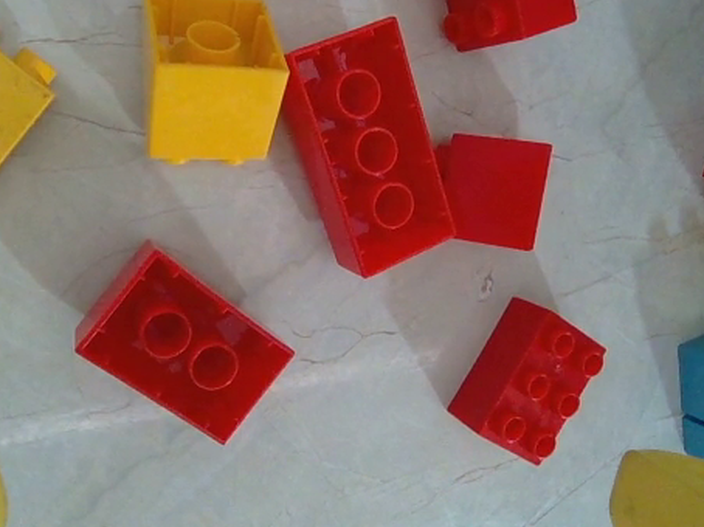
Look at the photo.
From the camera's perspective, if the gripper moves sideways to knock the small red lego at (528, 378) aside, is the gripper side closest to the small red lego at (528, 378) its right or left?
Answer:
Right
If this photo were flipped left-to-right, would the red two-stud lego at (185, 340) appear to the right or left of the small red lego at (528, 378)?
Answer:
Right
